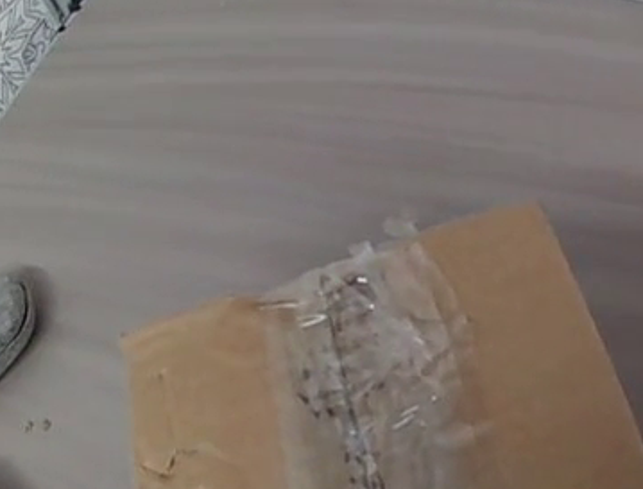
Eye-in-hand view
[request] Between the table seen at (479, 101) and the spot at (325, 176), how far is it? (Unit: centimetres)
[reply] 10.7 cm
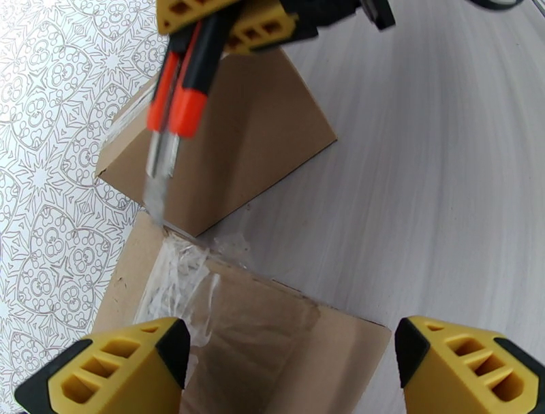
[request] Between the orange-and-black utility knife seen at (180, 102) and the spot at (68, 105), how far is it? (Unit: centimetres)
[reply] 42.5 cm
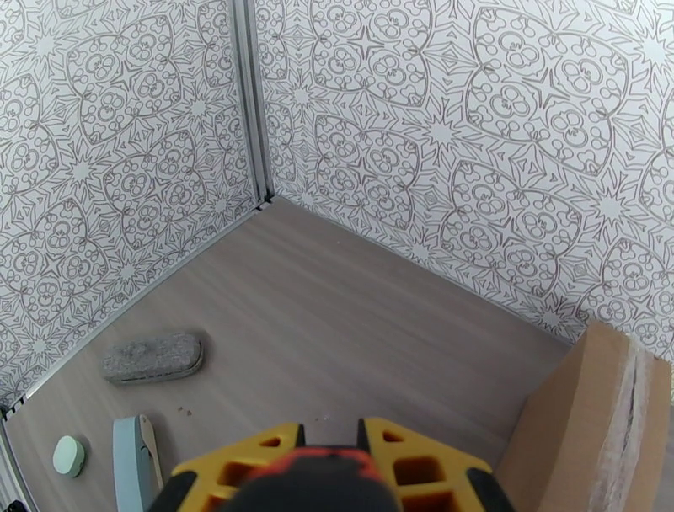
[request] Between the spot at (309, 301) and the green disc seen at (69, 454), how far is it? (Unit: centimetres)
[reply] 41.5 cm
